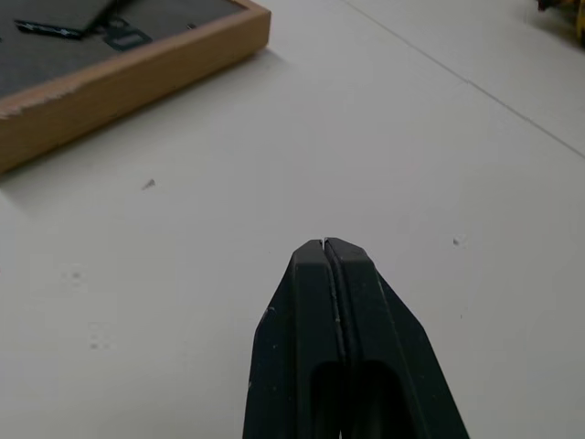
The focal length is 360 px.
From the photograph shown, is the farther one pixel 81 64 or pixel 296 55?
pixel 296 55

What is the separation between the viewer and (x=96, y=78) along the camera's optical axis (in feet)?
0.517

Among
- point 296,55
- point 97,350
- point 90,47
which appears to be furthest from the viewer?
point 296,55

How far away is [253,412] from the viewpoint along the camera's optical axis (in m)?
0.053

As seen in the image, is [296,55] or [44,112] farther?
[296,55]

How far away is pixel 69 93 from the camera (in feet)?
0.497

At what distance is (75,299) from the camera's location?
5.04 inches

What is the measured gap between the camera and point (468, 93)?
0.820 feet

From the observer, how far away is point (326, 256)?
0.271 feet

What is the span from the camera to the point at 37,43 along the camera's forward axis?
16.8cm

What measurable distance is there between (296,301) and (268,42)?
20.9 centimetres

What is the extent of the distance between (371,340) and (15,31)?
0.213 metres

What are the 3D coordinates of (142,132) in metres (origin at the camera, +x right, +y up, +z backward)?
(-0.073, 0.043, -0.178)

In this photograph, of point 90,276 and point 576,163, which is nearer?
point 90,276

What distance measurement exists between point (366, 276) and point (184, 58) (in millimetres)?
165

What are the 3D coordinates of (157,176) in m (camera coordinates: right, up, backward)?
(-0.060, 0.019, -0.163)

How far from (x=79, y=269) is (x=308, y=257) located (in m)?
0.100

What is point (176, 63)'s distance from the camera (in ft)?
0.606

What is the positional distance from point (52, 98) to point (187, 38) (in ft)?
0.241

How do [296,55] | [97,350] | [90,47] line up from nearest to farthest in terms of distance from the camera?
[97,350] → [90,47] → [296,55]

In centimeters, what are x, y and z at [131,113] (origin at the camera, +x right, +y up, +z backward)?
(-8.2, 5.4, -18.4)

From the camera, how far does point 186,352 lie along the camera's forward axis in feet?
0.389

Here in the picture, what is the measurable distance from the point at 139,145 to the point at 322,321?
0.474ft
